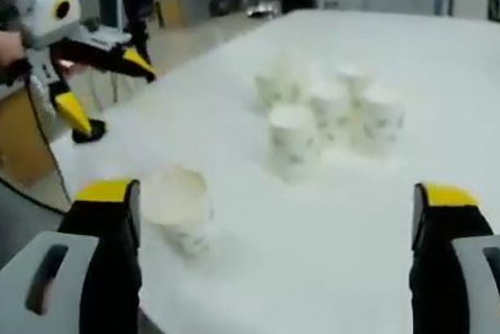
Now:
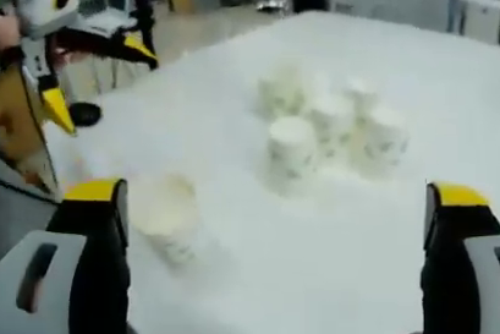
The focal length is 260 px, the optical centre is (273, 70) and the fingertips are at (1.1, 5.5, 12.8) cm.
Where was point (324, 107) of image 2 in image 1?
[320, 93]
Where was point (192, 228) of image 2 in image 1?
[204, 218]
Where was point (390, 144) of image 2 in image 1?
[386, 121]
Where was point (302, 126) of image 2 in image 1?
[301, 112]
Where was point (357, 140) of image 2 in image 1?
[354, 121]
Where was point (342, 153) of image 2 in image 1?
[342, 135]
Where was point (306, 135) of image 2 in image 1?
[305, 120]
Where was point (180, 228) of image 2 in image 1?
[192, 218]
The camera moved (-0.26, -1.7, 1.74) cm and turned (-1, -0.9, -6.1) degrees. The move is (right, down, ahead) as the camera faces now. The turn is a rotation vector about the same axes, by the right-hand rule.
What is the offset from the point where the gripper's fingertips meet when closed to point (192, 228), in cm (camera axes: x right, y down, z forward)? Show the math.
Same point in image 1: (204, 218)
Lens distortion: too large to triangulate
Depth ≈ 17.9 cm
Right of the camera ≈ -6.7 cm
Down from the camera ≈ 13.1 cm
Offset = (right, down, depth) − fingertips = (-6.7, 13.1, 17.9) − (1.1, 5.5, 12.8) = (-7.8, 7.6, 5.1) cm
Between the fingers? no
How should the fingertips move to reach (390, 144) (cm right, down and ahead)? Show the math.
Same point in image 1: (386, 121)
Lens distortion: too large to triangulate
Depth ≈ 27.8 cm
Right of the camera ≈ 13.9 cm
Down from the camera ≈ 8.9 cm
Offset = (right, down, depth) − fingertips = (13.9, 8.9, 27.8) − (1.1, 5.5, 12.8) = (12.8, 3.4, 15.0) cm
Between the fingers? no
